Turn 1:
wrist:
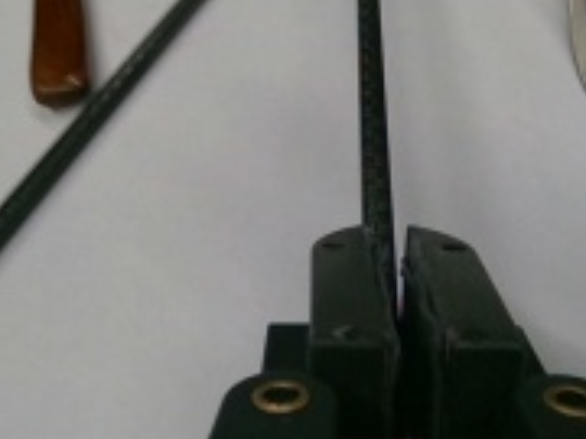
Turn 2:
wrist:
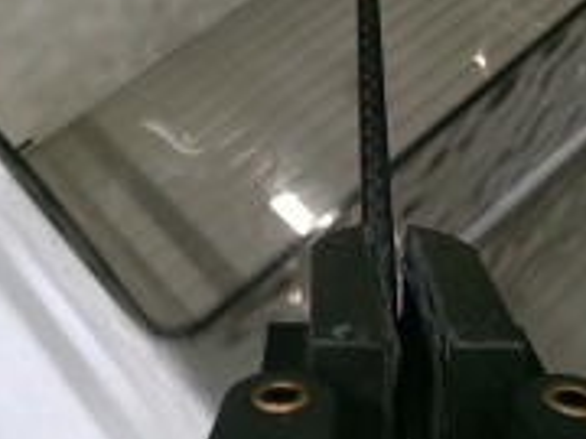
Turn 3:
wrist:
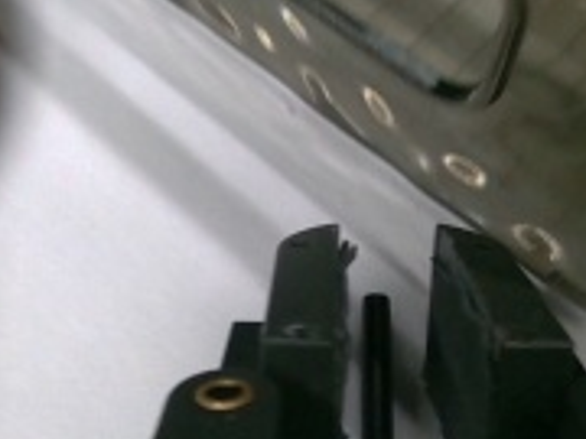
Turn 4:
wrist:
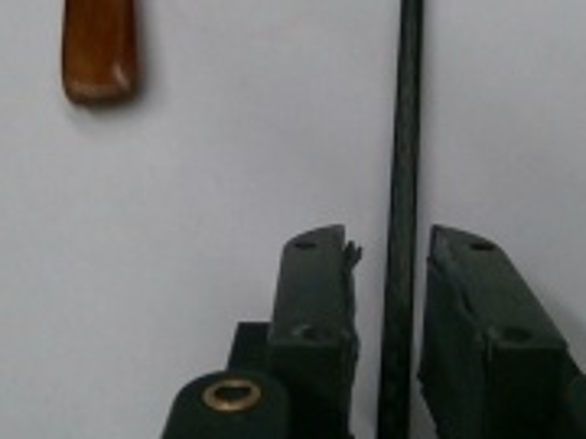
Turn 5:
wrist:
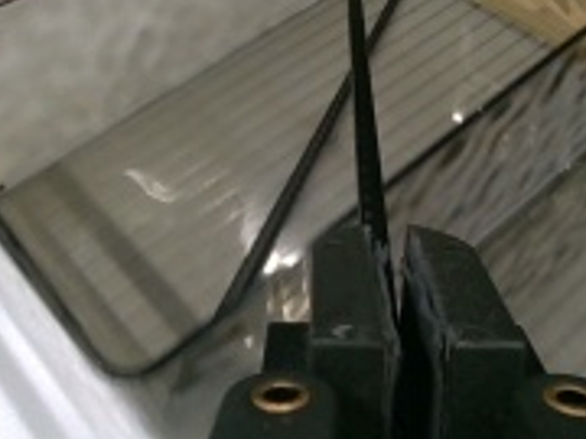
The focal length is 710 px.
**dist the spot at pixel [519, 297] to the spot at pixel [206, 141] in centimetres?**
Somewhere around 14.4 cm.

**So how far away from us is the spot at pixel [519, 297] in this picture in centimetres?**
The camera is 24.6 cm from the spot at pixel [519, 297].

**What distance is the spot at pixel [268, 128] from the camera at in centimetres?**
30.7 cm or so.

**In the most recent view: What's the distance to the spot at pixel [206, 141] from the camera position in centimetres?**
30.6 cm.

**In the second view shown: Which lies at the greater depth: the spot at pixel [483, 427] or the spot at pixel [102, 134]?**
Looks like the spot at pixel [102, 134].

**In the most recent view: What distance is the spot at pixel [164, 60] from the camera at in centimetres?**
Around 31.4 cm.

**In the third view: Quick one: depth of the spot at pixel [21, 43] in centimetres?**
The spot at pixel [21, 43] sits about 14.4 cm away.

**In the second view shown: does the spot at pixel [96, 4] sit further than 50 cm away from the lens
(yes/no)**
no

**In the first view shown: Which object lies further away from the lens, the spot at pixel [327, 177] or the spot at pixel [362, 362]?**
My answer is the spot at pixel [327, 177].

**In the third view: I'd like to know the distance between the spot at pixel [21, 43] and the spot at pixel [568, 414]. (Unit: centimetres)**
About 12.4 cm, straight-line.

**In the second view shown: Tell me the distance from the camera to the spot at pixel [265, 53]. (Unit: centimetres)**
Around 30.3 cm.

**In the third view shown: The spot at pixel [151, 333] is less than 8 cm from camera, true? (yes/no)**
no

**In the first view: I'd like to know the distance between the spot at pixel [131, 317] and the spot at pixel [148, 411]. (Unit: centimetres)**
About 2.2 cm.

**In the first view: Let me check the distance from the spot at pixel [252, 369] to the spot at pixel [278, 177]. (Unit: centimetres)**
Somewhere around 4.7 cm.

